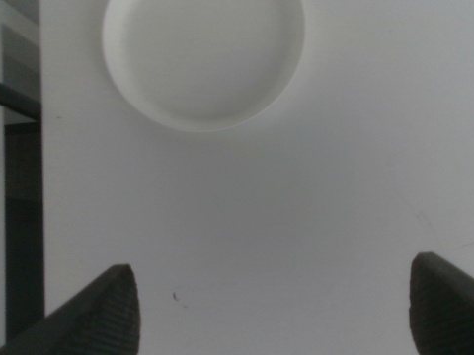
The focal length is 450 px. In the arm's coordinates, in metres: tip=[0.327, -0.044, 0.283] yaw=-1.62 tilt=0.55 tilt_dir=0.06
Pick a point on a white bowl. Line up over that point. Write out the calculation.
White bowl: pixel (203, 59)
Where the gripper would land: (295, 269)
Gap right in the image ≈ -0.077 m
Gap up in the image ≈ 0.194 m
Image right, in the arm's axes = (cos(yaw), sin(yaw)) = (cos(-1.62), sin(-1.62)) = (-0.049, -0.999)
Image up, in the arm's axes = (-sin(yaw), cos(yaw)) = (0.999, -0.049)
Move = gap right × image right + gap up × image up = -0.077 × (-0.049, -0.999) + 0.194 × (0.999, -0.049) = (0.198, 0.067) m
Target = tip + move = (0.327, -0.044) + (0.198, 0.067) = (0.525, 0.023) m
Length of the move = √(0.198² + 0.067²) = 0.209 m
Lined up to begin with (within 0.02 m)? 0.209 ≥ 0.02, so no
